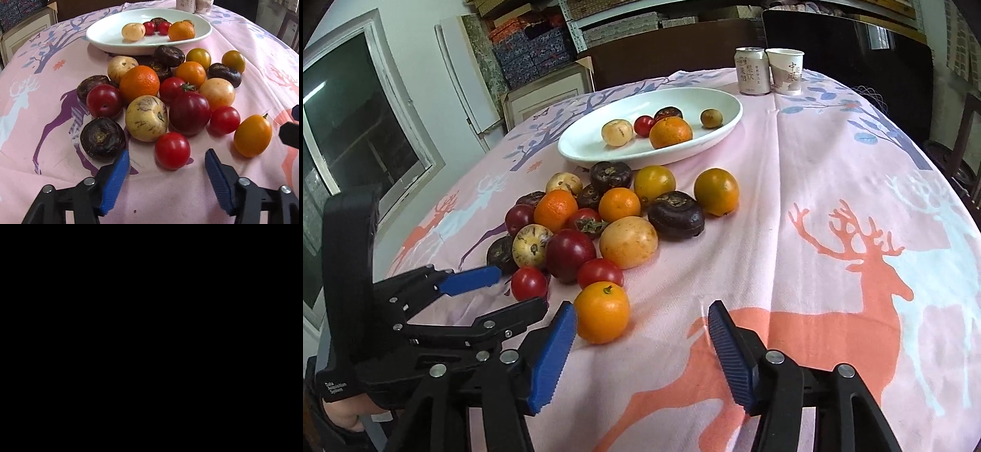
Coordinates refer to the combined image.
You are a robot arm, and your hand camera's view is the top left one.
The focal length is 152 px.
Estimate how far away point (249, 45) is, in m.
0.276
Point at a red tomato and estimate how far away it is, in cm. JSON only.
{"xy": [173, 150], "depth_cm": 11.3}
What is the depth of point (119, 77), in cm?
17.2
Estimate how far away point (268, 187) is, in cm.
10.8
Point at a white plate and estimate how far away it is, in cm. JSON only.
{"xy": [105, 36], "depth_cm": 27.2}
